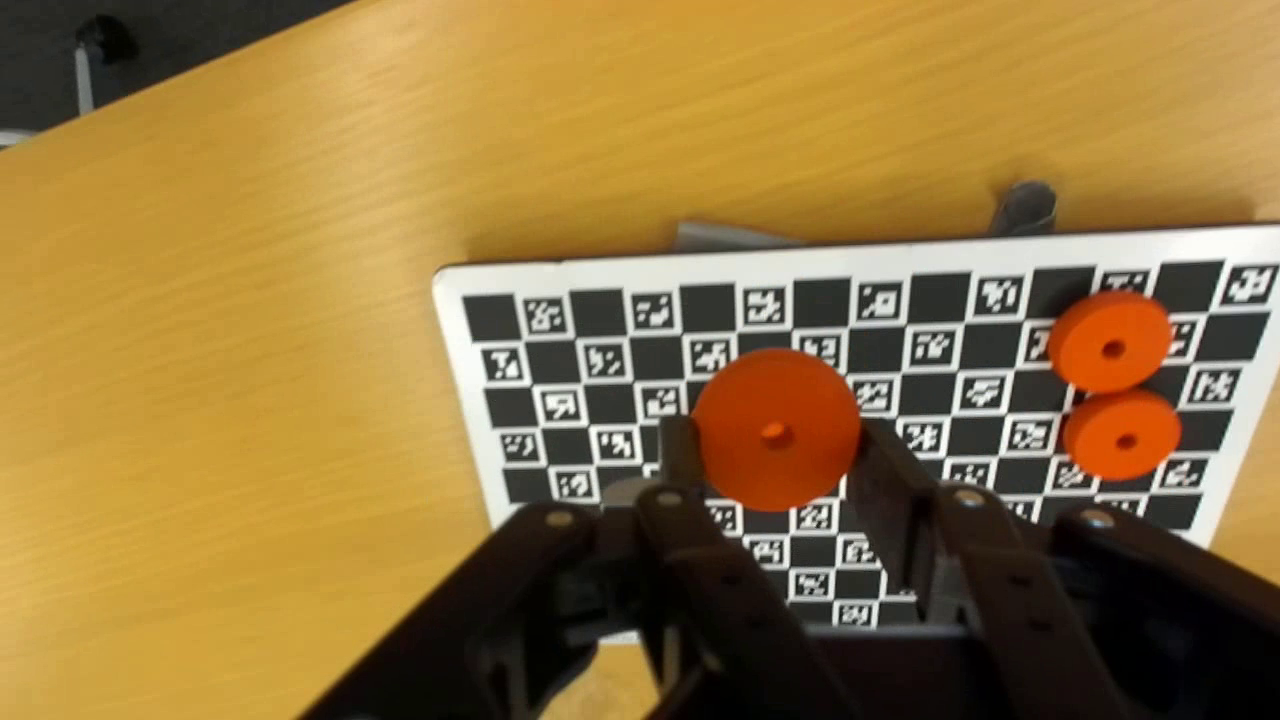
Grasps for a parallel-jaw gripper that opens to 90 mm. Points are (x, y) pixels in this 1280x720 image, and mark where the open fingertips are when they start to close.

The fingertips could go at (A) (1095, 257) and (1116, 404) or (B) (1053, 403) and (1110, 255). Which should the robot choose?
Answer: B

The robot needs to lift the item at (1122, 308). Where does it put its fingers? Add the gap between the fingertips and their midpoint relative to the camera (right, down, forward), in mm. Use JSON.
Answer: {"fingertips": [[1028, 388], [1185, 277]], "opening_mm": 59, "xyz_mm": [159, -10, 254]}

